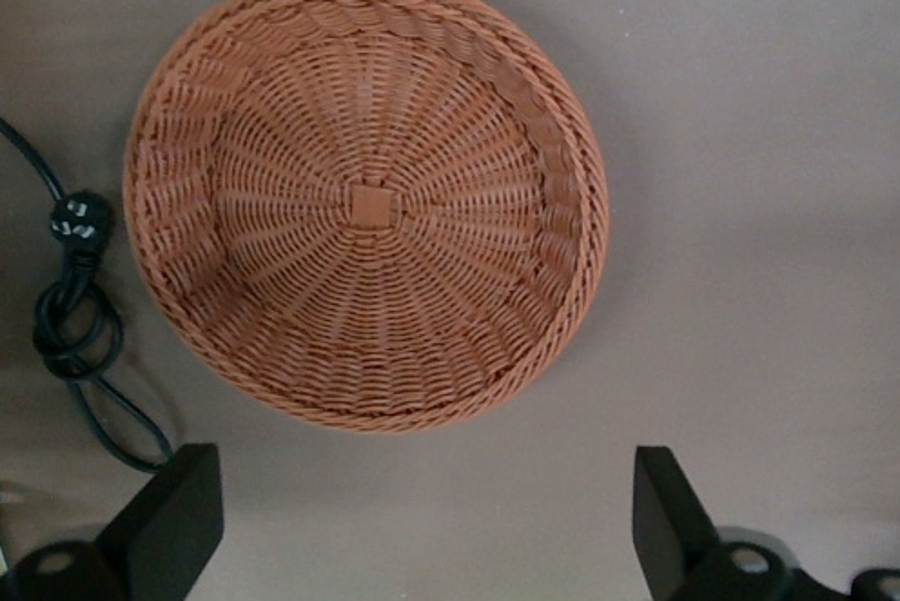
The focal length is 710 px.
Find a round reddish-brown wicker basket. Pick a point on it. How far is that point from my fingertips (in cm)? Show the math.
Where the fingertips would meet: pixel (433, 454), depth ≈ 16.3 cm
Round reddish-brown wicker basket: pixel (365, 182), depth ≈ 45.9 cm
Forward = object depth - fingertip depth = 45.9 - 16.3 = 29.6 cm
Right of the fingertips ≈ -6.6 cm
Down from the fingertips ≈ -8.3 cm
Straight-line distance = √(forward² + right² + down²) = √(29.6² + (-6.6)² + (-8.3)²) = 31.4 cm
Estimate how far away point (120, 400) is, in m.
0.52
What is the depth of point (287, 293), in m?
0.49
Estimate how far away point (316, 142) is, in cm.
45.1
